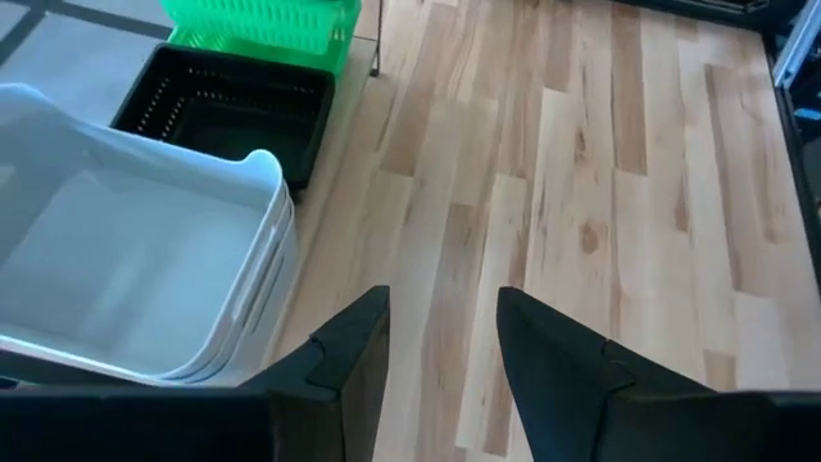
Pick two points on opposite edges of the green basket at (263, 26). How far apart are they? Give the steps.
Actual size ≈ 17.4 cm
Opposite edges: (181, 28), (353, 28)
Size in pixels = 353 - 181 = 172 px
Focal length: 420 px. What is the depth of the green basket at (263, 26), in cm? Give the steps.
Depth = focal length · actual size / size in pixels = 420 · 17.4 / 172 = 42.5 cm
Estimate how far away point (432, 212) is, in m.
0.433
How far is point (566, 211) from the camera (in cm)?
45.0
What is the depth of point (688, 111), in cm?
53.0
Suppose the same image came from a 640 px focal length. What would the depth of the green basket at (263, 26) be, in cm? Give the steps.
Depth = focal length · actual size / size in pixels = 640 · 17.4 / 172 = 64.7 cm
